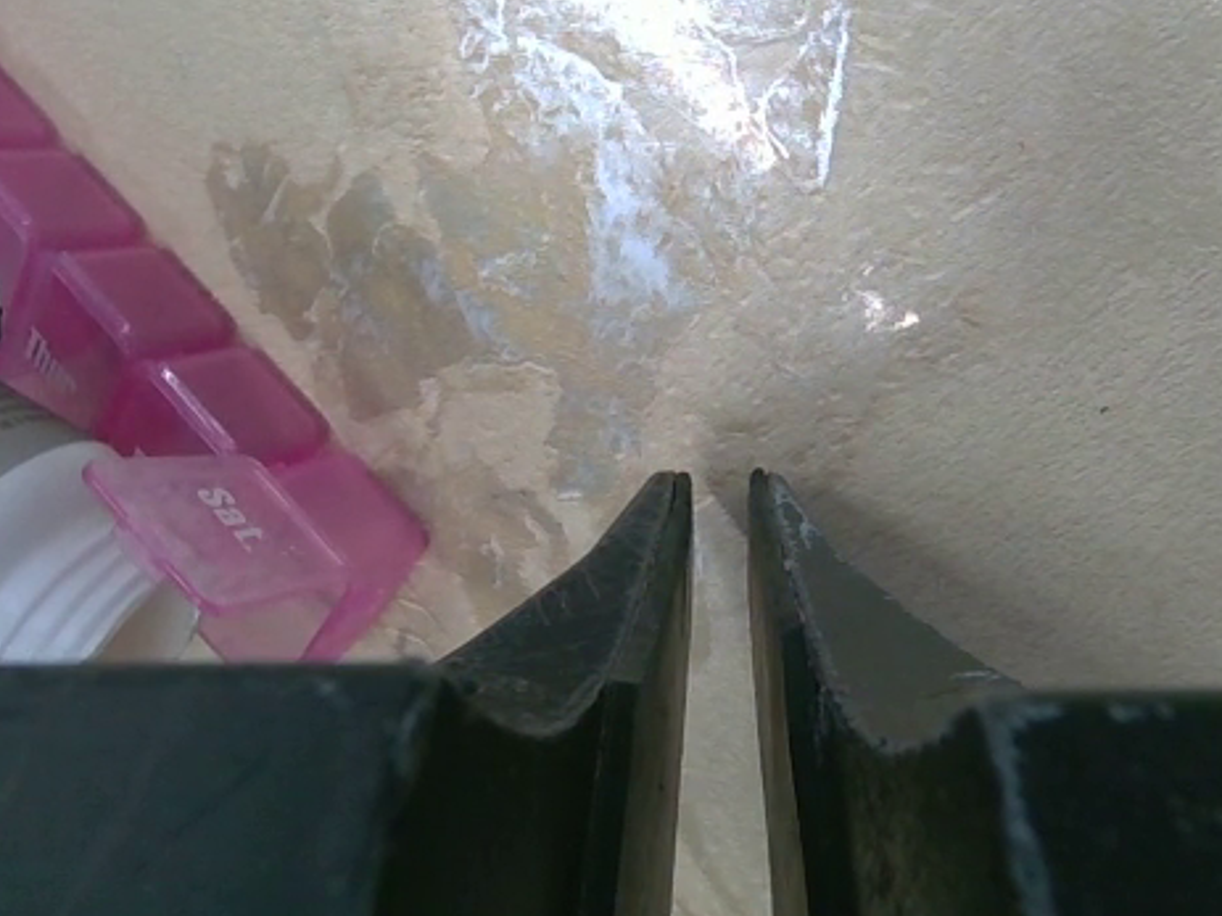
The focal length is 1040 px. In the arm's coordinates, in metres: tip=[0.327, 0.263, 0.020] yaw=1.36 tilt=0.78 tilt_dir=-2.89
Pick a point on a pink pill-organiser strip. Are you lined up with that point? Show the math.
Pink pill-organiser strip: at (114, 339)
Going straight down, the gripper lands at: (741, 477)
Offset right in the image ~ -0.108 m
Offset up in the image ~ 0.018 m
Image right, in the arm's axes = (cos(yaw), sin(yaw)) = (cos(1.36), sin(1.36)) = (0.209, 0.978)
Image up, in the arm's axes = (-sin(yaw), cos(yaw)) = (-0.978, 0.209)
Move = offset right * image right + offset up * image up = -0.108 * (0.209, 0.978) + 0.018 * (-0.978, 0.209) = (-0.040, -0.102) m
Goal = tip + move = (0.327, 0.263) + (-0.040, -0.102) = (0.287, 0.161) m
Length of the move = sqrt((-0.040)**2 + (-0.102)**2) = 0.110 m
Lined up (within 0.02 m)? 0.110 >= 0.02, so no
